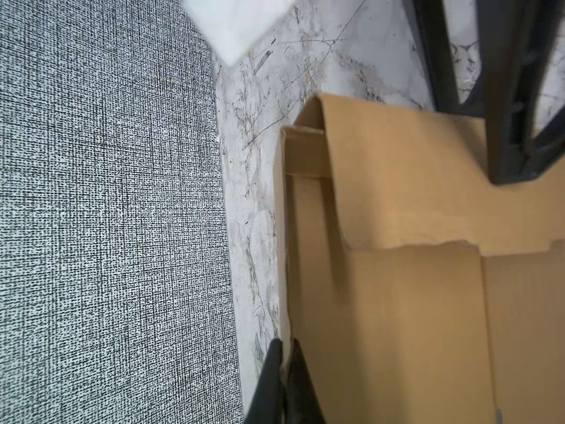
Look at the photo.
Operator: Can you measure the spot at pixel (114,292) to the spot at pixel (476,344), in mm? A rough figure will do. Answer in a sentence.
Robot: Measured in 3D, the distance from the spot at pixel (114,292) to the spot at pixel (476,344) is 436 mm.
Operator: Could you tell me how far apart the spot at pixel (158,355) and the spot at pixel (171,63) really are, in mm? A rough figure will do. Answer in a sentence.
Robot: Between the spot at pixel (158,355) and the spot at pixel (171,63), the distance is 501 mm.
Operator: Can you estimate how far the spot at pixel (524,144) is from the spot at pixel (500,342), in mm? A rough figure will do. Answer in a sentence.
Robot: distance from the spot at pixel (500,342) to the spot at pixel (524,144) is roughly 144 mm
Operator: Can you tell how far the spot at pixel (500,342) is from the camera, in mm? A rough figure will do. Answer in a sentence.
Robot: The estimated depth of the spot at pixel (500,342) from the camera is 156 mm.
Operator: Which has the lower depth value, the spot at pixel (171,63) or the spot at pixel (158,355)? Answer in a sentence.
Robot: Looking at the spot at pixel (171,63) and the spot at pixel (158,355), what sits nearer the lens is the spot at pixel (158,355).
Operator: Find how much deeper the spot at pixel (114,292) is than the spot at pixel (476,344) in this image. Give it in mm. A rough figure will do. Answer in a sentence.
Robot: The extra depth of the spot at pixel (114,292) over the spot at pixel (476,344) is 196 mm.
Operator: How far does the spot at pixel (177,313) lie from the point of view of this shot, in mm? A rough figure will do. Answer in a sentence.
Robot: The distance between the lens and the spot at pixel (177,313) is 404 mm.
